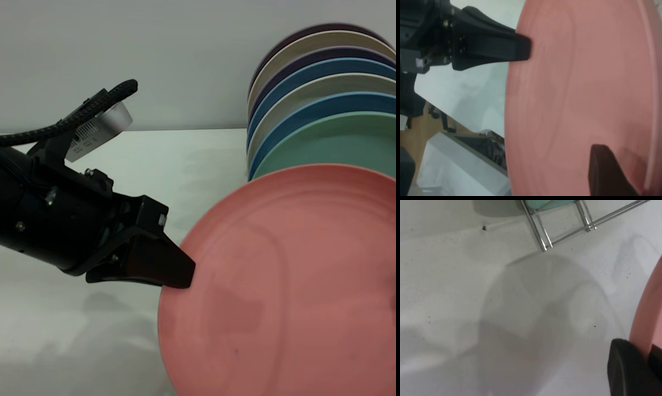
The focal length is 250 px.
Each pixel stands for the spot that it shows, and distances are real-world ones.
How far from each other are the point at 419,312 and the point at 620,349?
135 mm

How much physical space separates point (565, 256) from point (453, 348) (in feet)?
0.49

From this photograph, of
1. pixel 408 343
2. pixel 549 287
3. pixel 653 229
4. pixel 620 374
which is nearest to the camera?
pixel 620 374

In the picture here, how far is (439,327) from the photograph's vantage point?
184mm

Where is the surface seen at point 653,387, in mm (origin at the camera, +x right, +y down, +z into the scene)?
(40, 29, 85)

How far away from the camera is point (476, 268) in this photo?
0.21m

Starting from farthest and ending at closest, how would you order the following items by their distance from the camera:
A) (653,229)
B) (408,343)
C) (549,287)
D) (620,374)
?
1. (653,229)
2. (549,287)
3. (408,343)
4. (620,374)

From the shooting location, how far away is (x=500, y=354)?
0.21 m

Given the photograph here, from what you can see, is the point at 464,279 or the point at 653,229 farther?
the point at 653,229

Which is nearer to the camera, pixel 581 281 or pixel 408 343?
pixel 408 343

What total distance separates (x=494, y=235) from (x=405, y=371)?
0.13 m

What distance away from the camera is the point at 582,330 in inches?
10.69

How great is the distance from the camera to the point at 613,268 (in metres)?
0.32

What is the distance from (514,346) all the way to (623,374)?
0.13 m

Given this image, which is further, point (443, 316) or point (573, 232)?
point (573, 232)

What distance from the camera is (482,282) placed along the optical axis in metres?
0.21

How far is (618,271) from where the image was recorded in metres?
0.32

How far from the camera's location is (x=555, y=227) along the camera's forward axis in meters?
0.26

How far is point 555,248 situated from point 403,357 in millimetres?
170

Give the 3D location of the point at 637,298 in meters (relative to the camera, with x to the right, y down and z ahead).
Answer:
(0.139, -0.004, 0.338)

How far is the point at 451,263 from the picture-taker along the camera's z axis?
0.637 ft

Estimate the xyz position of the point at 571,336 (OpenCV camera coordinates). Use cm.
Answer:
(3.9, 3.7, 26.1)

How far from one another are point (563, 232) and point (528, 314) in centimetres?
10.2
